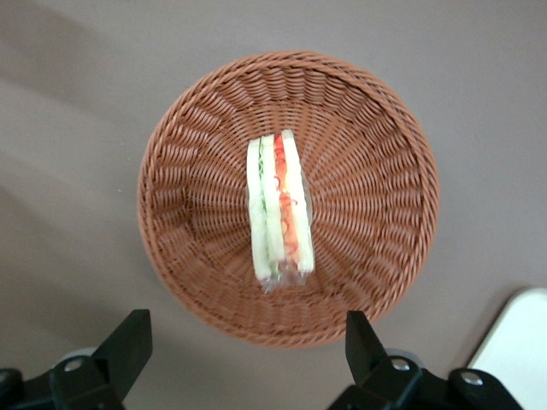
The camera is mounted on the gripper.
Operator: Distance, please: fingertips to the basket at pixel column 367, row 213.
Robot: Approx. 23.3 centimeters
